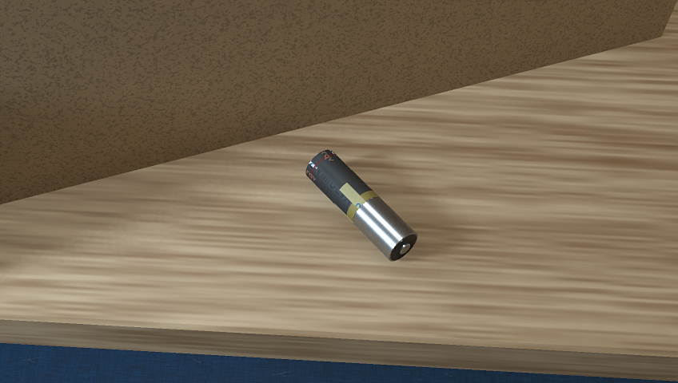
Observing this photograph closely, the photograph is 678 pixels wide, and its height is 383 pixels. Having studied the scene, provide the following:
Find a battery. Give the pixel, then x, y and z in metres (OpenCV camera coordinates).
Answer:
[361, 205], at (0.011, 0.007, 0.396)

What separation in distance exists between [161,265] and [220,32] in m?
0.114

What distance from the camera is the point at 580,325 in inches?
14.89

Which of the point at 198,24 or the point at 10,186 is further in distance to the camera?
the point at 10,186

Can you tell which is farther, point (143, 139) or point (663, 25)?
point (663, 25)

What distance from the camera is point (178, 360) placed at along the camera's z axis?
1.147 metres

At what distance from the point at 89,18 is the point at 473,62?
0.680ft

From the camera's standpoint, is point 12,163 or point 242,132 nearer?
point 12,163

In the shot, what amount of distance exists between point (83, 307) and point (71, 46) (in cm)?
12.0

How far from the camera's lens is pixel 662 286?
39.0cm

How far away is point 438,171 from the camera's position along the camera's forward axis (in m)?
0.430

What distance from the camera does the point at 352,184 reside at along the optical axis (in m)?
0.402

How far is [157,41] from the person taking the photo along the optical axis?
366 millimetres

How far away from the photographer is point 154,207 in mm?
415

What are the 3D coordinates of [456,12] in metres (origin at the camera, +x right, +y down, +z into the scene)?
(0.059, -0.090, 0.415)

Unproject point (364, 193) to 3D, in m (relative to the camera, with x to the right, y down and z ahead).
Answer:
(0.013, 0.001, 0.399)

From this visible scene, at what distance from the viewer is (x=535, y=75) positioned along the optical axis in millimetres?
471

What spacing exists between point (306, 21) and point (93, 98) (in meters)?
0.105
